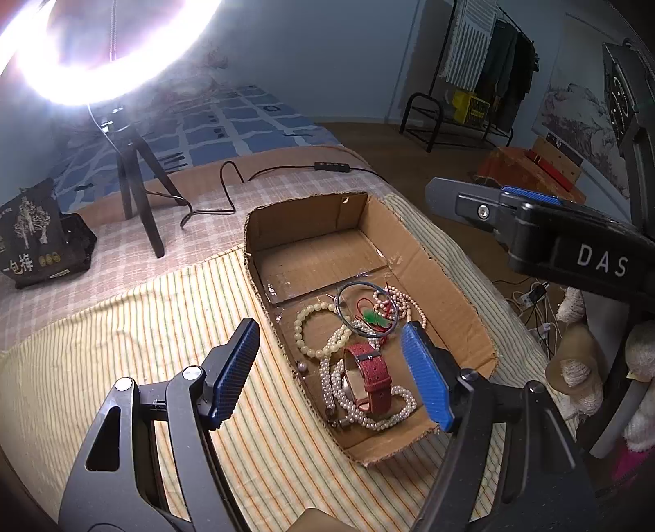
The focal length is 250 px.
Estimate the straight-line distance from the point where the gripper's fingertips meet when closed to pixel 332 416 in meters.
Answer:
0.117

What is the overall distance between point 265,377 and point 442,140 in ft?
7.322

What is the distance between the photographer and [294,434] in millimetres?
179

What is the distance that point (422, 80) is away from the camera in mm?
1674

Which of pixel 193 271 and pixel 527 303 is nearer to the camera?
pixel 193 271

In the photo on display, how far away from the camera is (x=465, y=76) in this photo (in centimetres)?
132.8

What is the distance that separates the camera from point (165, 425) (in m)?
0.155

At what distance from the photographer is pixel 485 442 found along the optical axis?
0.043 meters

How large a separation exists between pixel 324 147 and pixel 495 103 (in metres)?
2.134

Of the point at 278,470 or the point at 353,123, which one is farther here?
the point at 353,123

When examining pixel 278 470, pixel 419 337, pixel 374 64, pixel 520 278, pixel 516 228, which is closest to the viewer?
pixel 516 228

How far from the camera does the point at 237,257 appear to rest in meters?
0.302

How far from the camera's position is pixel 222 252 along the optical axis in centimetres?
30.2

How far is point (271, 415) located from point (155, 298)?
0.593 feet

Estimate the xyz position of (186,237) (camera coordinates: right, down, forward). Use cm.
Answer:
(-19.8, -3.0, 31.4)

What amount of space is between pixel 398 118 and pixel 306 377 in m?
2.263

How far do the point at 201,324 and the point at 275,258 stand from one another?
0.118m

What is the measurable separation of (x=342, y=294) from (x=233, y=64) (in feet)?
4.963

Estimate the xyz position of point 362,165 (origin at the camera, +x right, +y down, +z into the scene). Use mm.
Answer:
(77, -206, 530)

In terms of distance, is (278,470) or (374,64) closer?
(278,470)

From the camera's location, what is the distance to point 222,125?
0.658m

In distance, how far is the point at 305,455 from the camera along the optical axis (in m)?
0.167

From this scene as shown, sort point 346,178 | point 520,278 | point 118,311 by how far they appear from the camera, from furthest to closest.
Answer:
1. point 520,278
2. point 346,178
3. point 118,311

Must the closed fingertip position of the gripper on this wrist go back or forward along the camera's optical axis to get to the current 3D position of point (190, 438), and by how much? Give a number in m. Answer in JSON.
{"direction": "back", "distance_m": 0.085}

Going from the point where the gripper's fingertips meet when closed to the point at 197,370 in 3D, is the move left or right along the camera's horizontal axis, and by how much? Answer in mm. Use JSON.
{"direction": "left", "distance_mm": 45}

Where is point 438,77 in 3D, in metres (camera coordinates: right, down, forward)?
(0.781, -1.282, 1.321)

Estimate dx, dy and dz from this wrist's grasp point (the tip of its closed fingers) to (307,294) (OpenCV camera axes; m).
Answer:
(-0.022, 0.005, 0.142)
